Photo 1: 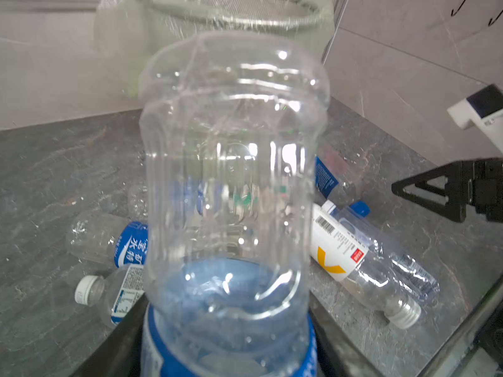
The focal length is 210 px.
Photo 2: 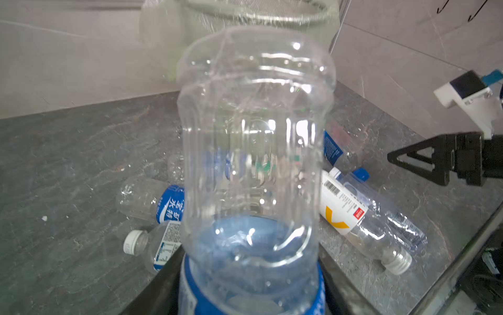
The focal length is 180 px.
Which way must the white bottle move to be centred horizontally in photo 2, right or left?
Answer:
left
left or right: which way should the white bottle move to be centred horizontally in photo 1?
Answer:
left
